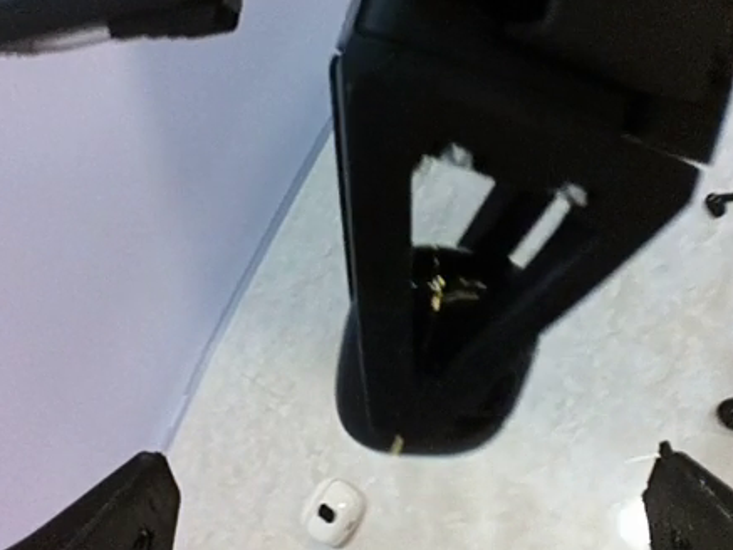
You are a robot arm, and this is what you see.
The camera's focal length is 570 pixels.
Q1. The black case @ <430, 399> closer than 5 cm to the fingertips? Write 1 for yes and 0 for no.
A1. 1

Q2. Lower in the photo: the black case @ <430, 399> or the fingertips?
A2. the fingertips

